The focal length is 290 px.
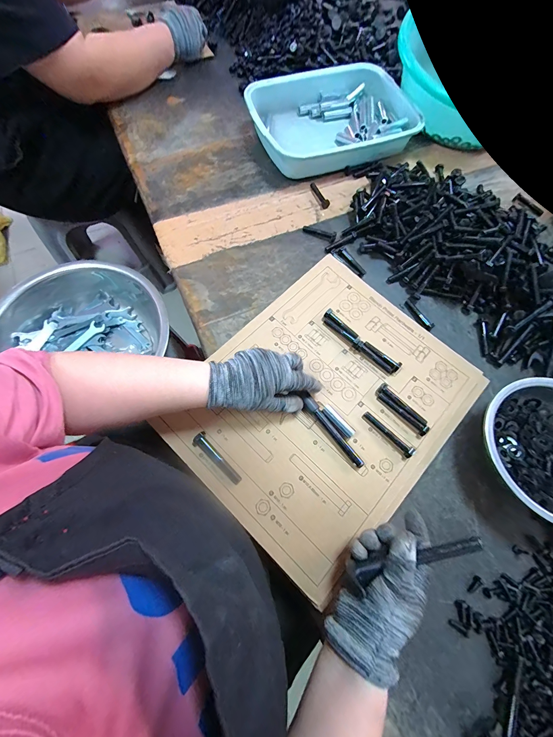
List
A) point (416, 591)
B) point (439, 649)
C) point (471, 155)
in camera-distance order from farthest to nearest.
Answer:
point (471, 155)
point (439, 649)
point (416, 591)

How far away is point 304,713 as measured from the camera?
24.3 cm

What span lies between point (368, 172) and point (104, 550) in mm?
701

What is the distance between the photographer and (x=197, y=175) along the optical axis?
0.574 m

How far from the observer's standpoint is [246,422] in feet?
1.258

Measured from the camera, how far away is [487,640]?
1.059 ft

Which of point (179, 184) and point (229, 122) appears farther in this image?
point (229, 122)

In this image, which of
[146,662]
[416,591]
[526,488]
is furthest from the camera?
[526,488]

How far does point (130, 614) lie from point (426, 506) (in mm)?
347

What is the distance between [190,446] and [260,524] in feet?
0.413

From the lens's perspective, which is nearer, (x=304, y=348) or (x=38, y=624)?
(x=38, y=624)

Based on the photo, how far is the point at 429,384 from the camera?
41.8cm

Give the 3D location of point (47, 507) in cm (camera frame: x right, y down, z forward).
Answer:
(-12.6, 7.7, 16.0)

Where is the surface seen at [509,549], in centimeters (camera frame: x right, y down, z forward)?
(29.0, 22.6, 36.2)

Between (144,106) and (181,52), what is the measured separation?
0.648 feet

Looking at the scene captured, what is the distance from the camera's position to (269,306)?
44.4 cm

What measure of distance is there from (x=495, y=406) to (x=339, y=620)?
30.0 cm

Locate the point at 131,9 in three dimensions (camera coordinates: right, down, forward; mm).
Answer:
(-396, -981, 793)

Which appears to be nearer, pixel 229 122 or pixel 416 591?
pixel 416 591

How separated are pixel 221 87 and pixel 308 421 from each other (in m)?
0.816

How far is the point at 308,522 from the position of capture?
345 mm

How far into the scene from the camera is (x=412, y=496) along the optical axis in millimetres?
376

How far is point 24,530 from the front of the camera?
0.143 m
